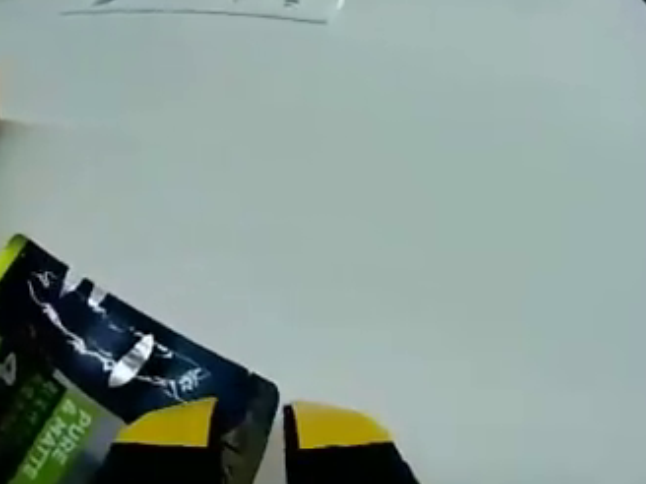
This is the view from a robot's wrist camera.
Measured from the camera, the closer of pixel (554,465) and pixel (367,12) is pixel (554,465).
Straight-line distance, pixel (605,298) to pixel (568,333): 3.3 centimeters.
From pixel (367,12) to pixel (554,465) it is 32.7 centimeters.
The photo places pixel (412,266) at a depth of 17.2 centimeters.
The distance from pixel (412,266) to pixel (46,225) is 17.9 centimeters.
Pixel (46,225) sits 17.8 centimeters from the camera.
